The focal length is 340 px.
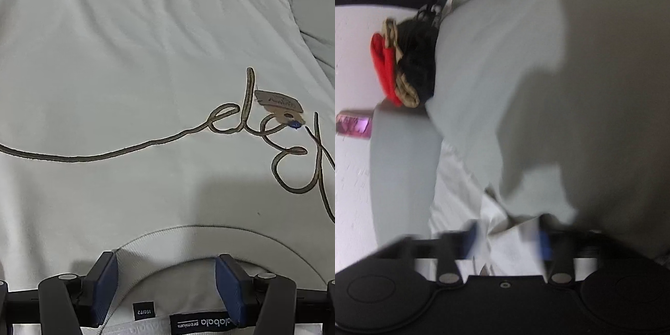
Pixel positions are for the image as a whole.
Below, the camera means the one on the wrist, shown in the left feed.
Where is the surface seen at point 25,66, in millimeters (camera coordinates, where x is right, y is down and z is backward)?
(-120, -86, -263)

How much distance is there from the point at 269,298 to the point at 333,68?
0.39 m

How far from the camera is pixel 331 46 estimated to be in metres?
0.40

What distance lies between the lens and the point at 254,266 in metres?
0.18

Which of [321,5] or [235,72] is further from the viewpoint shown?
[321,5]

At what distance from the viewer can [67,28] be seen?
313 mm

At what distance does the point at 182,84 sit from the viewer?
0.29m

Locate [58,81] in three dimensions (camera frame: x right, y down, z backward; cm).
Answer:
(-8.7, -6.9, -25.7)

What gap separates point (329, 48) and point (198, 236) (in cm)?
36.0

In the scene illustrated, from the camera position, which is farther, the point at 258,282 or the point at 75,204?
the point at 75,204

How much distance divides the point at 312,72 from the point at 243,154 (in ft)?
0.66

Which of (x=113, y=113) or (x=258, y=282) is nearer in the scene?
(x=258, y=282)

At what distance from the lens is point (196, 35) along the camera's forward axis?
0.35 meters

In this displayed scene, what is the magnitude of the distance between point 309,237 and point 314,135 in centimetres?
11.0

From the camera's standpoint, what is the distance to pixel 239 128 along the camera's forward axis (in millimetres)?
262

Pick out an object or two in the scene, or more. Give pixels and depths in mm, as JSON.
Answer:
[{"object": "white T-shirt", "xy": [123, 66], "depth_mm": 287}]

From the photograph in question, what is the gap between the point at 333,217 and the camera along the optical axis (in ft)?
0.73

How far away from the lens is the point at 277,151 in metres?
0.25
